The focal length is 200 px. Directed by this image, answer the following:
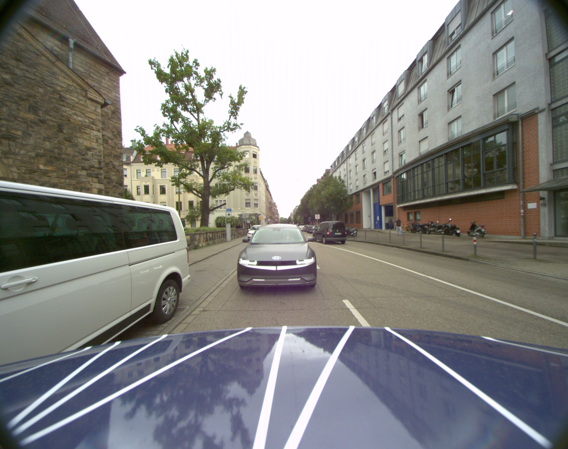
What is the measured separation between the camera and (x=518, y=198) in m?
12.1

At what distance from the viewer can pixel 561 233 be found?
428 inches

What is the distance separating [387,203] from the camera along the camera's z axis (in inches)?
1075

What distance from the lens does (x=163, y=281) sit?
317cm

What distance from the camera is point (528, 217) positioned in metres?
11.6

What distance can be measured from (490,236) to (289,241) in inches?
625

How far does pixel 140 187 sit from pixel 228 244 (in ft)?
126

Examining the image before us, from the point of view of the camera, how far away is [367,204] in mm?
35999

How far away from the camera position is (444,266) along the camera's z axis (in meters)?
7.66

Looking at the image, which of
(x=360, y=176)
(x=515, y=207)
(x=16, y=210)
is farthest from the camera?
(x=360, y=176)

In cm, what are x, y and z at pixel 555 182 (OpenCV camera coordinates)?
(1418, -229, 1046)

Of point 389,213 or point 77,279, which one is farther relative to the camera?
point 389,213

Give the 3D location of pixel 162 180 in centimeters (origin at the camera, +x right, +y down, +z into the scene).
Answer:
(-2638, -984, 4284)

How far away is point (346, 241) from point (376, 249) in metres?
2.23

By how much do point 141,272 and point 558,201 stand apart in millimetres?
18727

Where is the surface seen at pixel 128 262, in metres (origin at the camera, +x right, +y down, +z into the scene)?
(-1.98, 0.45, 2.53)

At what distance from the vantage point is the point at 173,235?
372cm

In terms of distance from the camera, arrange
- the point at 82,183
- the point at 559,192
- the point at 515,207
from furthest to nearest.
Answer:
1. the point at 515,207
2. the point at 559,192
3. the point at 82,183

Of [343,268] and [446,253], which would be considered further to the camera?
[446,253]

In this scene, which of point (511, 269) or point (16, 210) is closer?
point (16, 210)

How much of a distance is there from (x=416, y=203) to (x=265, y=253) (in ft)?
67.5

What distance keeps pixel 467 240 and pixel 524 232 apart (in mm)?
2595

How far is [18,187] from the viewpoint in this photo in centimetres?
634
